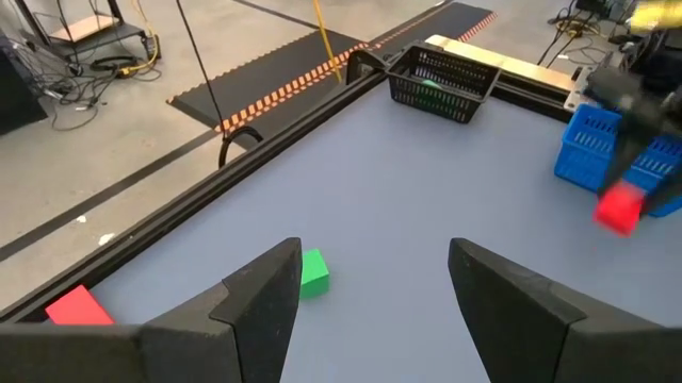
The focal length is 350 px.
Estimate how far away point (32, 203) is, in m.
1.51
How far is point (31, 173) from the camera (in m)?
1.64
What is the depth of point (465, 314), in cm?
9.4
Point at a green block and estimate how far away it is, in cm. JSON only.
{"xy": [315, 271], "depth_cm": 30.5}
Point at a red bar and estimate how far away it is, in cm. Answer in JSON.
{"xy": [77, 309], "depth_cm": 28.2}
